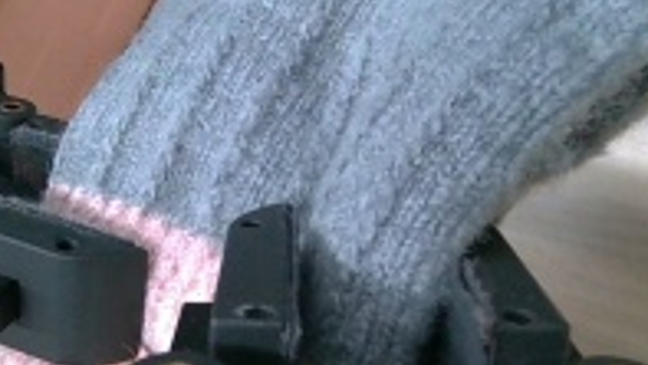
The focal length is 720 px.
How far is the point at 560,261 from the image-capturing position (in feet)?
0.64

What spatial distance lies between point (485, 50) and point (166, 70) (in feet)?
0.17

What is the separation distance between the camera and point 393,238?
0.09m

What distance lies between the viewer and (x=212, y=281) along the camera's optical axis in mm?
103

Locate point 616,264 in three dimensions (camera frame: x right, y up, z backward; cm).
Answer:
(7.5, -2.1, -18.7)

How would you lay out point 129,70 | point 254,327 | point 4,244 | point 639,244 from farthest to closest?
point 639,244 → point 129,70 → point 4,244 → point 254,327

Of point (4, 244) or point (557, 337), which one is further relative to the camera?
point (4, 244)

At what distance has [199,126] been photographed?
0.11 m

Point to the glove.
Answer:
[511,27]

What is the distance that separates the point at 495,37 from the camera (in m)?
0.09

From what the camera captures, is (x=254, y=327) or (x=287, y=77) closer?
(x=254, y=327)

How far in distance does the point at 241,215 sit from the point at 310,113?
0.02 metres

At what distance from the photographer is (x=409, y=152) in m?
0.09

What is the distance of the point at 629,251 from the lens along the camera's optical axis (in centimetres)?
18.6

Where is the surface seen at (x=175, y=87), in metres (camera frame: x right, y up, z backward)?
(-0.023, 0.015, -0.109)

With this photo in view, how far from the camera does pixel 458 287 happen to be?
0.08m

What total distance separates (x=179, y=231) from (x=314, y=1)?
0.04m
